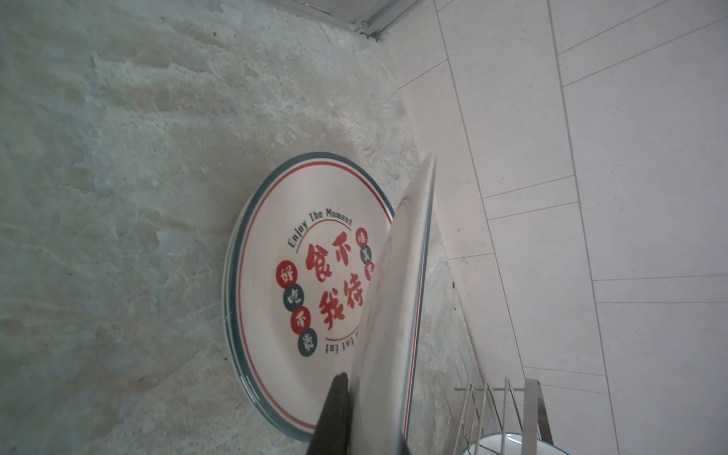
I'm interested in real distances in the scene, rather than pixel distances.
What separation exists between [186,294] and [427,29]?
0.464 metres

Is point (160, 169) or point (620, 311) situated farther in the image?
point (620, 311)

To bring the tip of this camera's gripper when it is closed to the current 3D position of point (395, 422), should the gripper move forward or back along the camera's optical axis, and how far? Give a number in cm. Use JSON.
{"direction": "back", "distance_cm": 3.2}

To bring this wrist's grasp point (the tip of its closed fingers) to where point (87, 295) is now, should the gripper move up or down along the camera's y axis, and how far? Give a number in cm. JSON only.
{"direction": "up", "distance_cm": 2.9}

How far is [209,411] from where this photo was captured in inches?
5.63

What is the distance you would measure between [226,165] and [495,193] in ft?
1.354

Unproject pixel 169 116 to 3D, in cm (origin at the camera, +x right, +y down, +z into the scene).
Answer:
(-10.6, -6.9, 14.8)

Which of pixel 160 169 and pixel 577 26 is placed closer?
pixel 160 169

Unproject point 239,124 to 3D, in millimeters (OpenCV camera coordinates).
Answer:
(-80, -79, 181)

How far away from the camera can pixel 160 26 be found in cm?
15.1

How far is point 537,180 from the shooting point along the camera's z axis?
386mm

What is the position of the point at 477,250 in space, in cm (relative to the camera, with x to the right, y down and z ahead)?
(23.5, 1.4, 47.2)

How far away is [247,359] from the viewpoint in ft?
0.442

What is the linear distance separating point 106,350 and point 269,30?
23.9 cm

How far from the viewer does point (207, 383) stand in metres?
0.144

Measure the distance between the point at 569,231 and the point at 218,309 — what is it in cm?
47.9

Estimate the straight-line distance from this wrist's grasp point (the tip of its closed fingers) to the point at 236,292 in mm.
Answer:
76

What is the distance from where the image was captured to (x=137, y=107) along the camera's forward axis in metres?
0.136

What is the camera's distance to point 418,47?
40.5cm

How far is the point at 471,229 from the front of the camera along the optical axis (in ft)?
1.530

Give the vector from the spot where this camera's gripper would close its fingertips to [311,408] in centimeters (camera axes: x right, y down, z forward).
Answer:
(-2.6, 5.5, 8.1)

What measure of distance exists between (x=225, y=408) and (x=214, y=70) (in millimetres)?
203

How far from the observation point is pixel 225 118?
0.173m

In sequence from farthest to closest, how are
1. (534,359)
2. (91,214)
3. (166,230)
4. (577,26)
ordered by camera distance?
(534,359), (577,26), (166,230), (91,214)

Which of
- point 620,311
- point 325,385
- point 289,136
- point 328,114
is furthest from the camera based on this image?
point 620,311

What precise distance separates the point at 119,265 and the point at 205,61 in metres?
0.131

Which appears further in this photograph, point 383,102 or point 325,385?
point 383,102
